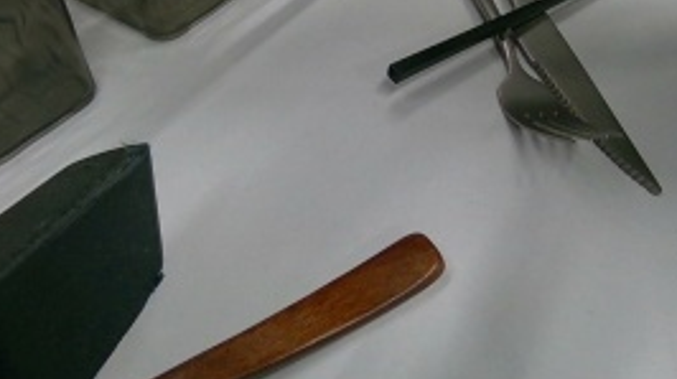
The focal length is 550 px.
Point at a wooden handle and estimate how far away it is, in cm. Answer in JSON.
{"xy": [383, 283], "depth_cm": 15.8}
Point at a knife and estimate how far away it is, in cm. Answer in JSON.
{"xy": [553, 62], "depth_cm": 23.2}
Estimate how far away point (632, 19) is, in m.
0.262
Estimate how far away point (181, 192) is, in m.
0.181
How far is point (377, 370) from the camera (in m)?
0.147
